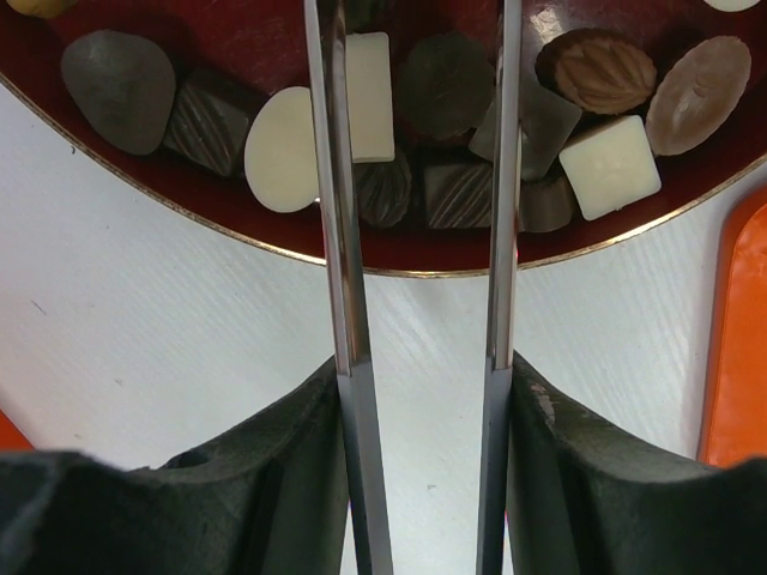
Query: What is the depth gap between the gripper fingertips and the chocolate @ (695, 101), along the approach direction only in millimetres? Roughly is fine. Say it as you would aloud.
Result: Sixty-three millimetres.
Query: How far away along the pointing direction is the red plate @ (233, 35) from the gripper fingertips in millimetres? Roughly is fine. Say it as you would aloud.
Result: Eighty-two millimetres.
Query: Is the gripper currently to the right of the chocolate @ (695, 101), so that it must move left? Return a boolean.
Result: False
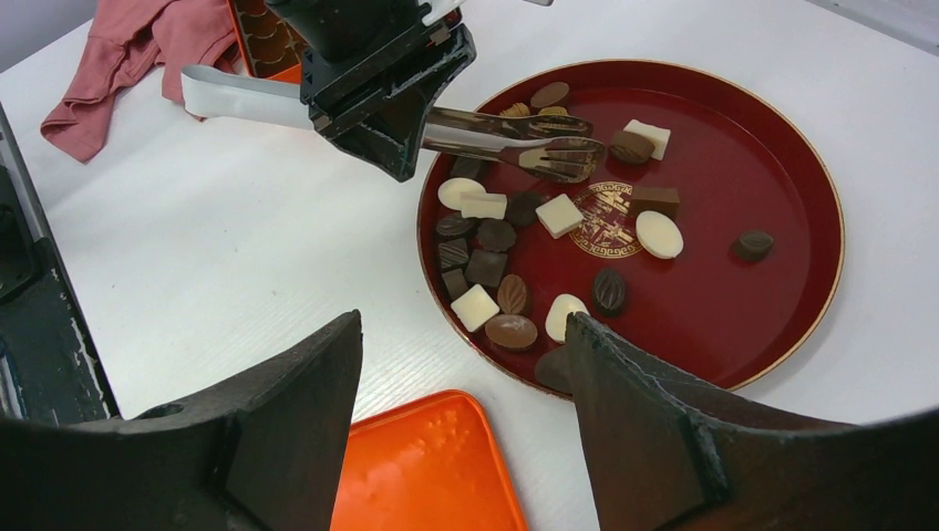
Query: What is the depth gap between the gripper fingertips and the orange compartmented box @ (425, 480), along the approach direction only in millimetres? Roughly is fine. Say it as you would aloud.
Result: Eight millimetres.
Query: How far away along the pointing direction is the round dark-red plate @ (722, 314) from the gripper fingertips in millimetres? Roughly is fine. Say it as you would aloud.
Result: One hundred one millimetres.
Query: Is the gripper currently to the right of the orange compartmented box @ (425, 480), so that it must move left? Return a boolean.
Result: True
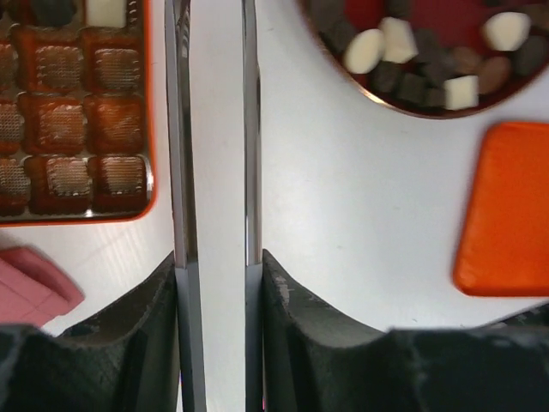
Query: What is the depth gap between the gripper fingertips and the chocolate @ (531, 55), along the approach direction only in millimetres? Roughly is fine. Say it as you would aloud.
Result: Two hundred thirty-eight millimetres.
Query: How far away along the pointing direction is the red plate @ (455, 17) from the gripper fingertips in millimetres? Roughly is fine. Say it as you would aloud.
Result: Two hundred sixty-two millimetres.
Query: Is the gripper currently to the right of the chocolate @ (531, 55), so that it must move left? Return a boolean.
Result: False
